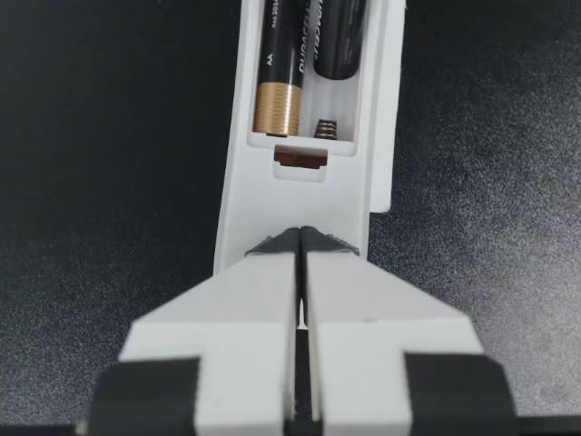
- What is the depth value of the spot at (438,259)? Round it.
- It's 8 inches away.
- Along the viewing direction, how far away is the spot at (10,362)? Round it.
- It's about 8 inches away.
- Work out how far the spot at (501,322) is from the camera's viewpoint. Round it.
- The camera is 8 inches from the spot at (501,322).
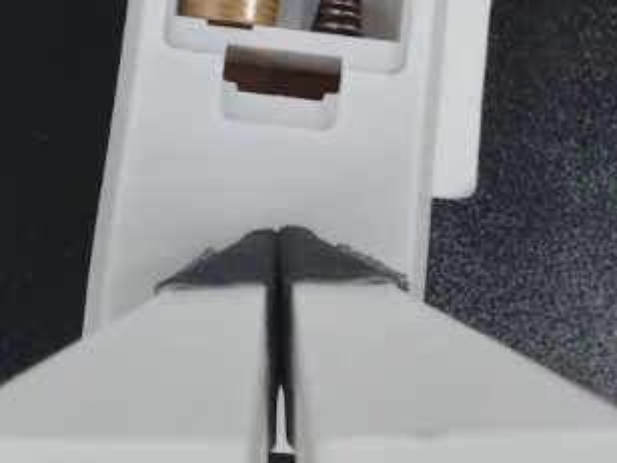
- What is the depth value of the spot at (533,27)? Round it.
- It's 8 inches away.
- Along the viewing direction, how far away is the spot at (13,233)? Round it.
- It's about 8 inches away.
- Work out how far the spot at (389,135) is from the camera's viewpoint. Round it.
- The camera is 7 inches from the spot at (389,135).
